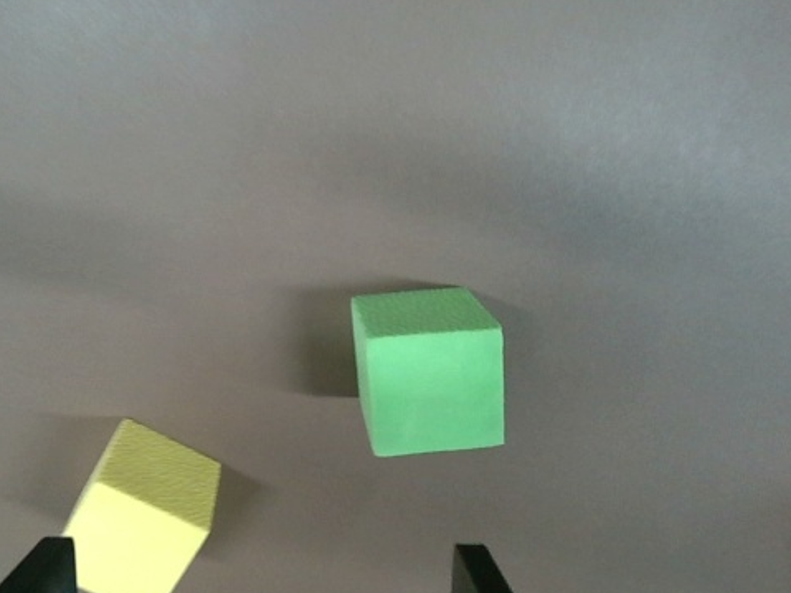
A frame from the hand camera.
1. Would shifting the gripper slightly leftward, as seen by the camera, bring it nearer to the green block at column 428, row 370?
no
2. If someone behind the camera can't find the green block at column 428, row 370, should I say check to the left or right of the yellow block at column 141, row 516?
right
